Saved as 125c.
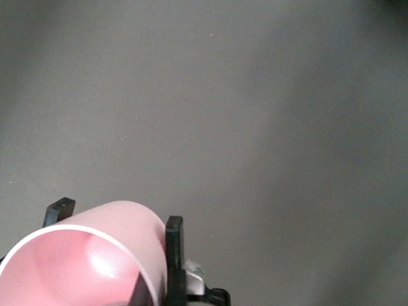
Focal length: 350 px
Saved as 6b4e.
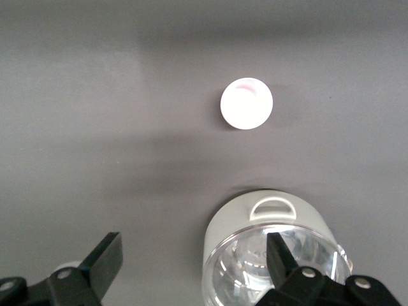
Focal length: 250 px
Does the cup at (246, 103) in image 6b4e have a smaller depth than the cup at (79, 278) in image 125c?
No.
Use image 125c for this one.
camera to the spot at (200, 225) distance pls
Approximately 0.585 m.
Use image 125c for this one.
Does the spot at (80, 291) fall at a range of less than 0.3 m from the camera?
Yes.
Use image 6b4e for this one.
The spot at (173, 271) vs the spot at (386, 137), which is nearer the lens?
The spot at (386, 137).
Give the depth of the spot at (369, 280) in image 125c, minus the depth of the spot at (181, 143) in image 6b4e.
0.142 m.
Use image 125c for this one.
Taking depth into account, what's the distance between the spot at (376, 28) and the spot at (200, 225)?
Approximately 0.392 m.
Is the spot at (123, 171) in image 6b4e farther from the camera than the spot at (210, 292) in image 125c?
Yes.
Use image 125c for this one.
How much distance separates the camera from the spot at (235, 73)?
Approximately 0.517 m.
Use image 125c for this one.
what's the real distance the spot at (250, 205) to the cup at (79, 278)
Approximately 0.414 m.
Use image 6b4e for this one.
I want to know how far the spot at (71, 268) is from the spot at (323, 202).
Approximately 0.488 m.
